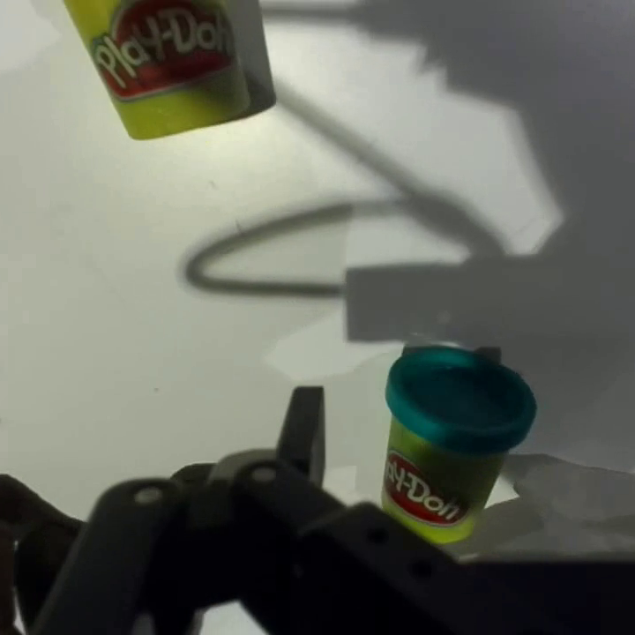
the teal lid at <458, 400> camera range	221mm.
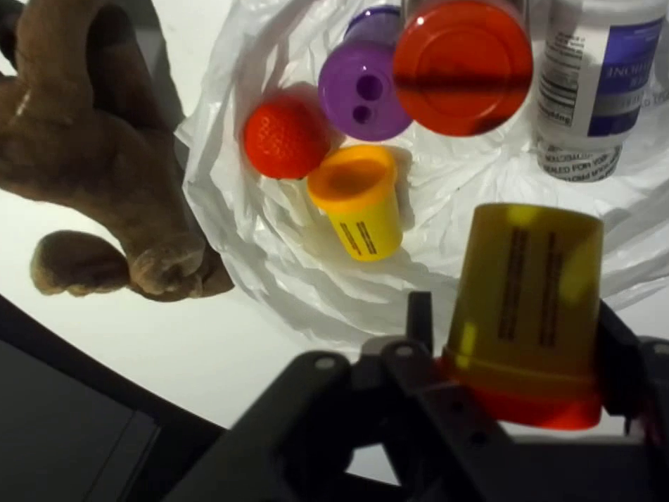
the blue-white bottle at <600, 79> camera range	216mm.
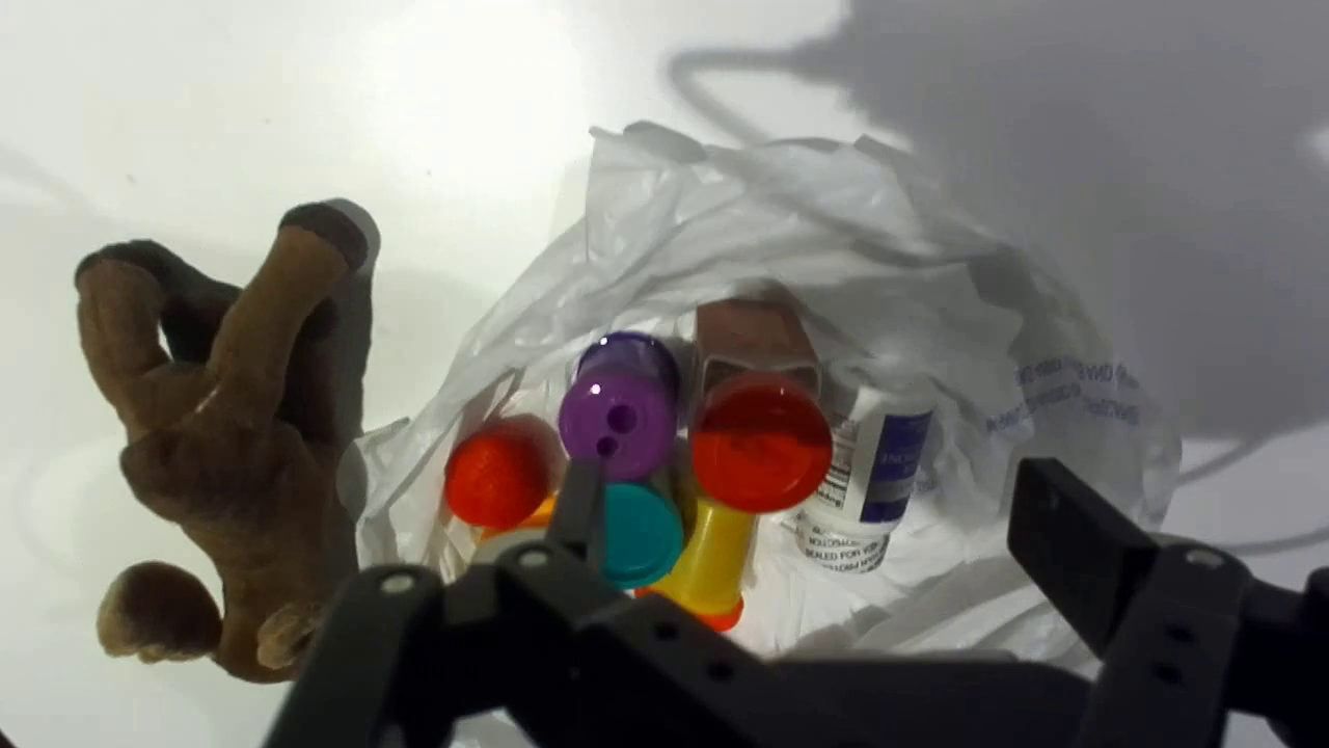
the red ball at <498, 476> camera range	317mm.
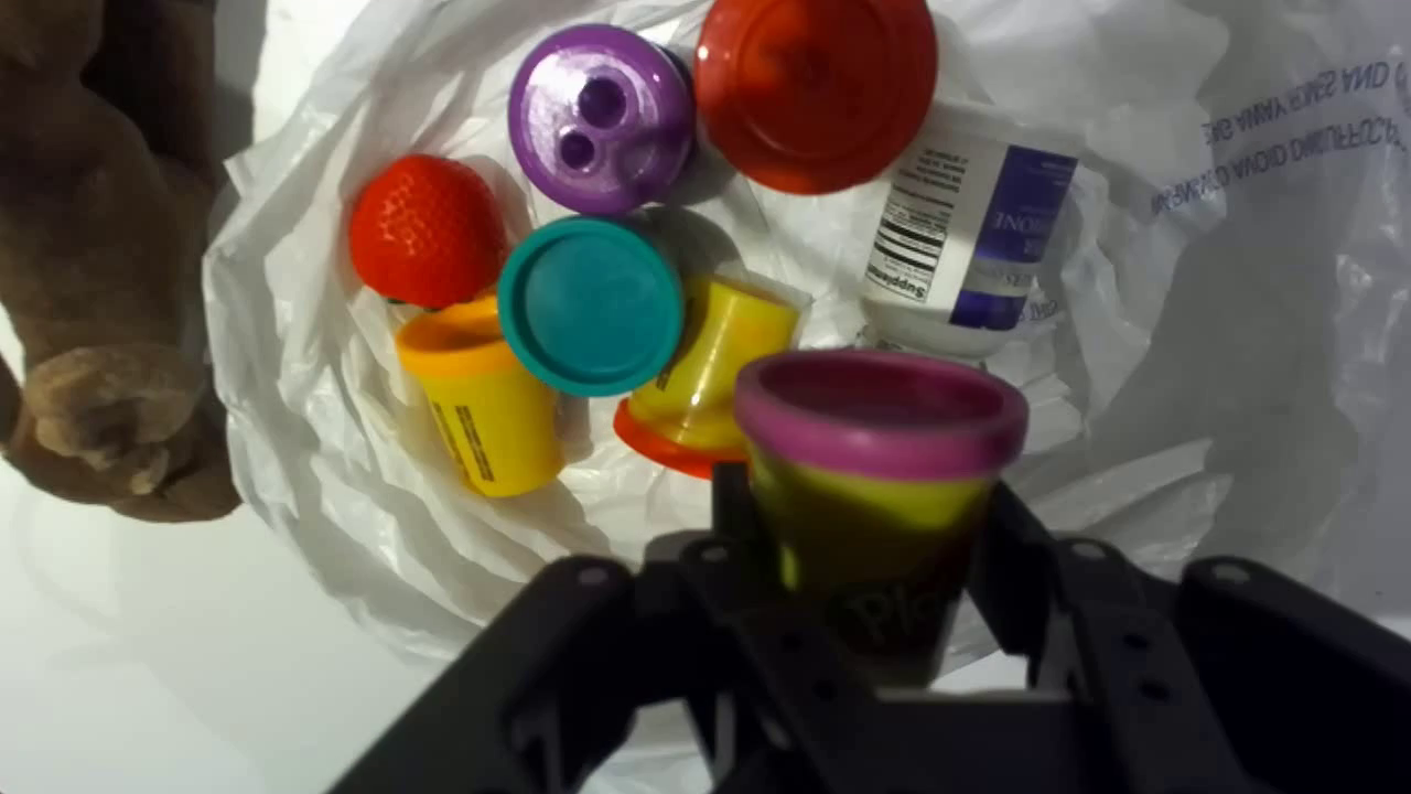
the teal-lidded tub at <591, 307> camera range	222mm.
